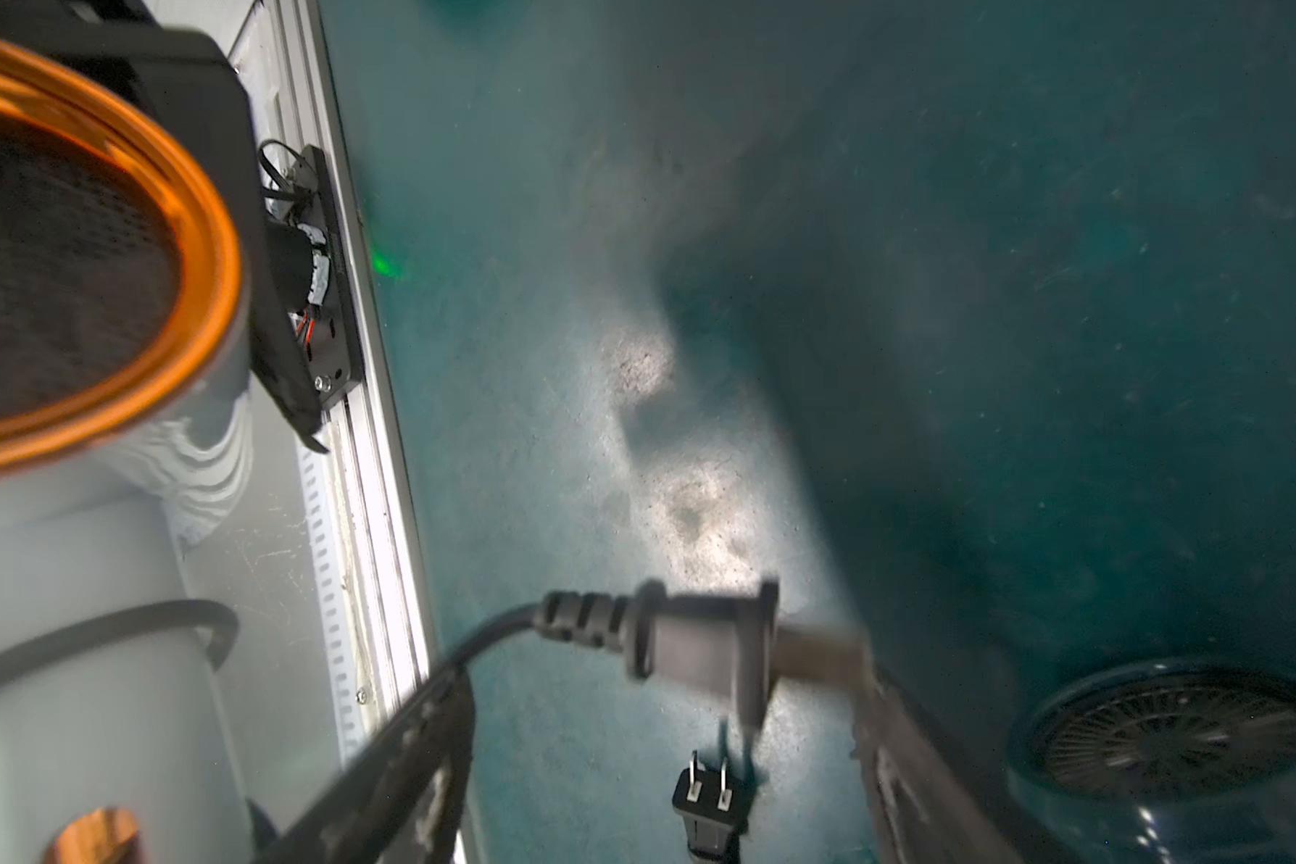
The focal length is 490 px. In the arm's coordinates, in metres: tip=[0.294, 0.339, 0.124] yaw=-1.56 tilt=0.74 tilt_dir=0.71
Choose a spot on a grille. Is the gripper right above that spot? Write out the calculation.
Grille: pixel (81, 285)
Going straight down, the gripper lands at: (675, 683)
Gap right in the picture ~ -0.080 m
Gap up in the picture ~ 0.071 m
Picture right, in the arm's axes = (cos(yaw), sin(yaw)) = (cos(-1.56), sin(-1.56)) = (0.011, -1.000)
Picture up, in the arm's axes = (-sin(yaw), cos(yaw)) = (1.000, 0.011)
Move = gap right * picture right + gap up * picture up = -0.080 * (0.011, -1.000) + 0.071 * (1.000, 0.011) = (0.070, 0.081) m
New position = tip + move = (0.294, 0.339) + (0.070, 0.081) = (0.364, 0.420) m
Length of the move = sqrt(0.070**2 + 0.081**2) = 0.107 m
Lined up (within 0.02 m)? 0.107 >= 0.02, so no
